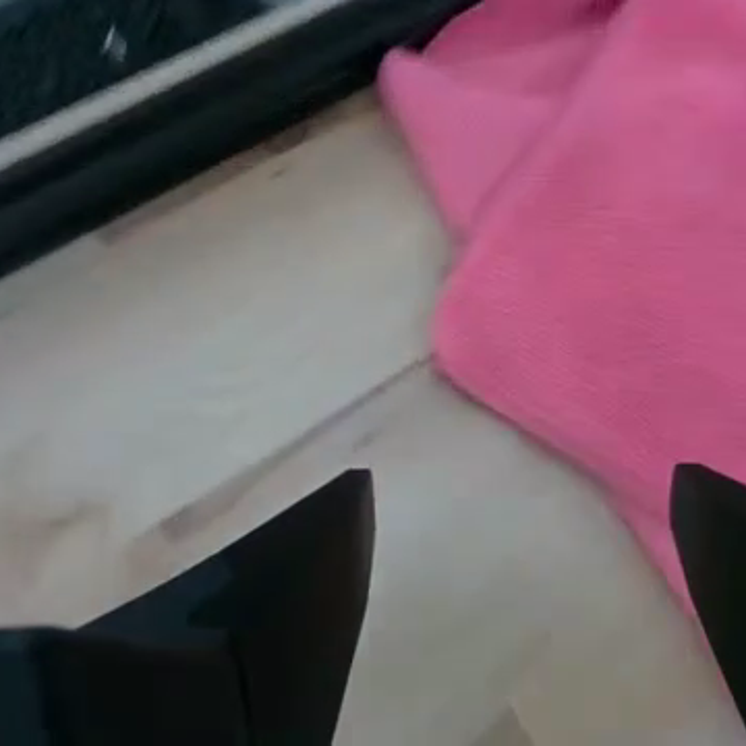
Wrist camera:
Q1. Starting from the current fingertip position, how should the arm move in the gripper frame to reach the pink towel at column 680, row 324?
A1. 5.9 cm right, 0.0 cm up and 10.6 cm forward to get there.

